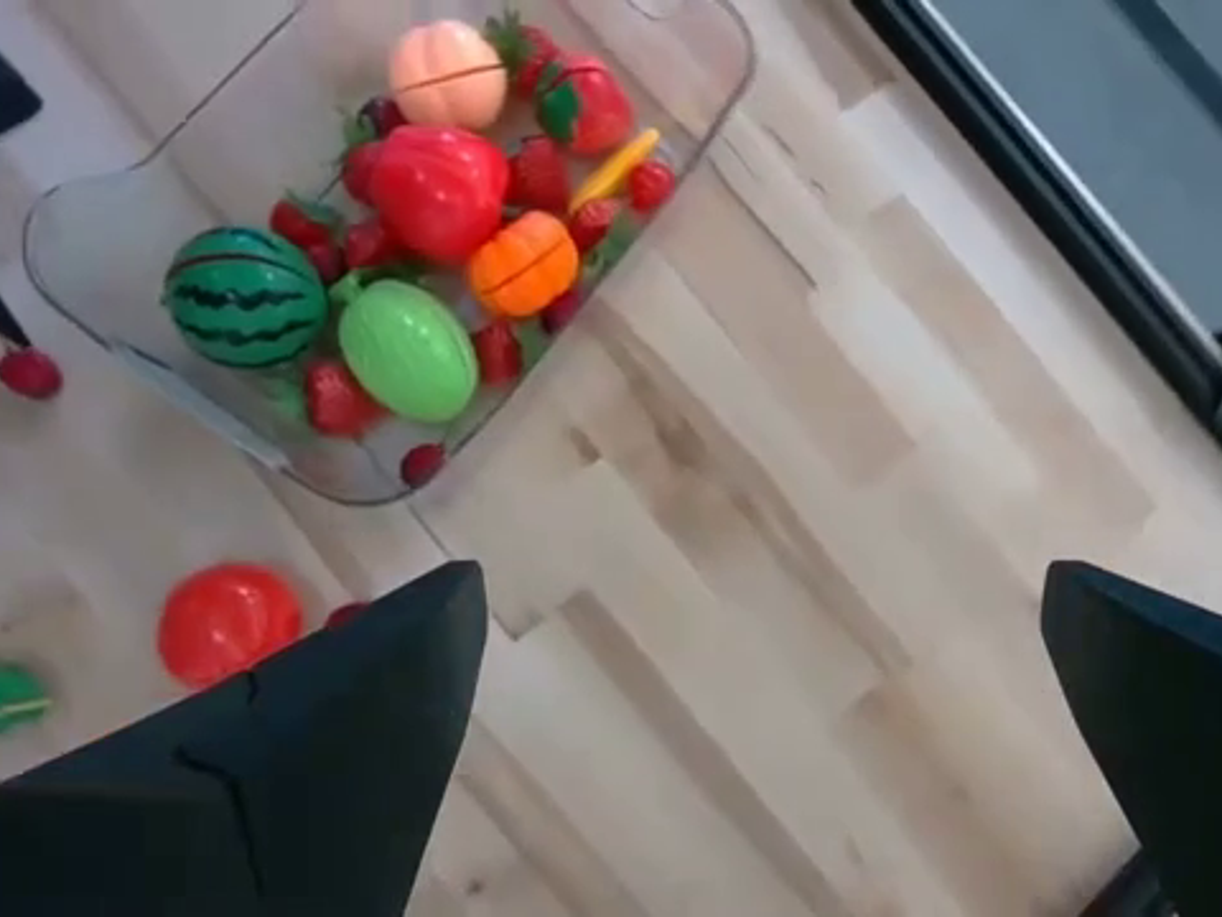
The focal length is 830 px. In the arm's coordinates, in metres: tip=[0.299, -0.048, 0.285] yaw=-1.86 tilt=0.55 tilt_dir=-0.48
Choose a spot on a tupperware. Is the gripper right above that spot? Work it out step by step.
Tupperware: at (703, 115)
Going straight down, the gripper lands at: (665, 603)
Error right in the image ≈ 0.018 m
Error up in the image ≈ 0.259 m
Image right, in the arm's axes = (cos(yaw), sin(yaw)) = (cos(-1.86), sin(-1.86)) = (-0.285, -0.958)
Image up, in the arm's axes = (-sin(yaw), cos(yaw)) = (0.958, -0.285)
Move = error right * image right + error up * image up = 0.018 * (-0.285, -0.958) + 0.259 * (0.958, -0.285) = (0.243, -0.091) m
Goal = tip + move = (0.299, -0.048) + (0.243, -0.091) = (0.542, -0.139) m
Length of the move = sqrt(0.243^2 + (-0.091)^2) = 0.259 m
Lined up (within 0.02 m)? 0.259 >= 0.02, so no
